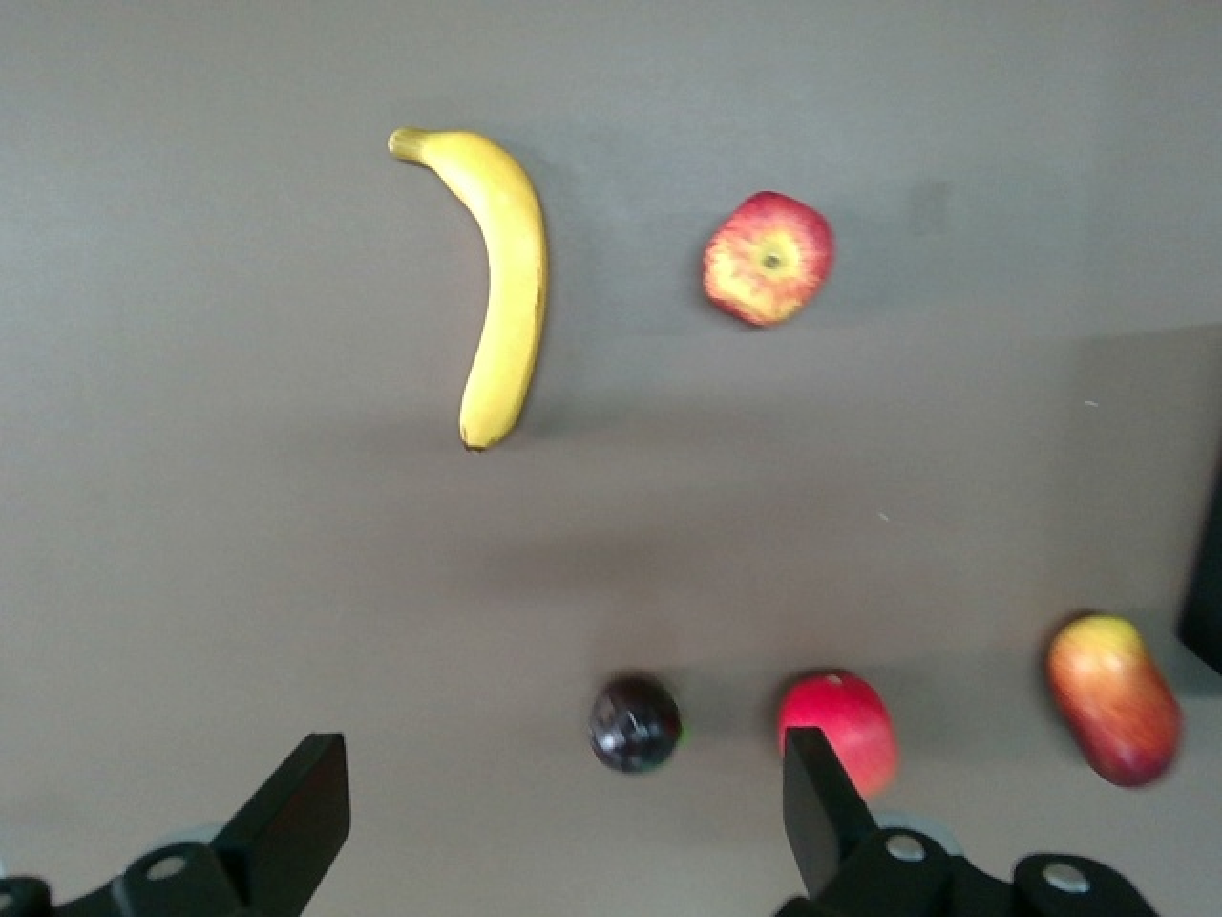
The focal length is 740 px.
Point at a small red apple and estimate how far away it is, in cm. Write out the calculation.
Position in the image: (837, 702)
Edges: (787, 694), (898, 758)
Span in pixels = sqrt((898 - 787)**2 + (758 - 694)**2) = 128 px
Physical span ~ 7.7 cm
Depth = focal length * physical span / span in pixels = 740 * 7.7 / 128 = 44.5 cm
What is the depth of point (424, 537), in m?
0.494
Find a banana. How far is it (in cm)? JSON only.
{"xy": [478, 170], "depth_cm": 41.1}
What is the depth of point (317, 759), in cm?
13.6
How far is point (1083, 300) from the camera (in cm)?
44.9
